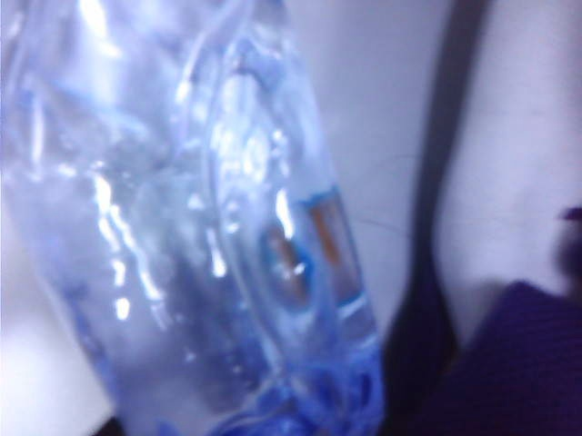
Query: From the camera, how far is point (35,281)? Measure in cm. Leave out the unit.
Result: 10.5
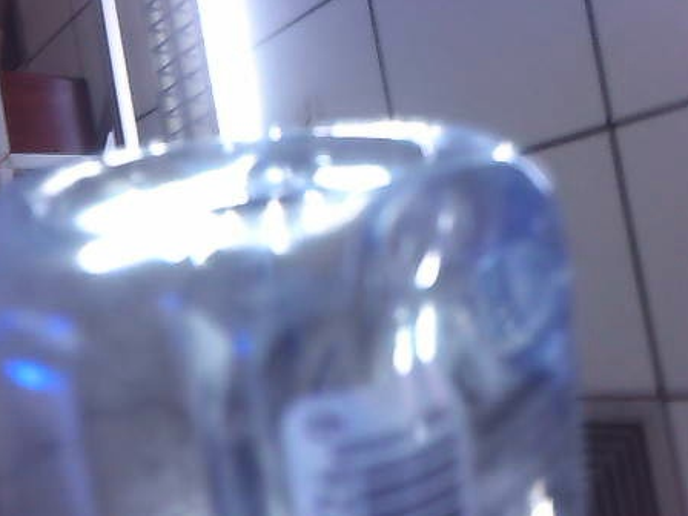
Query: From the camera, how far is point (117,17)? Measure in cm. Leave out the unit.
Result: 236.0
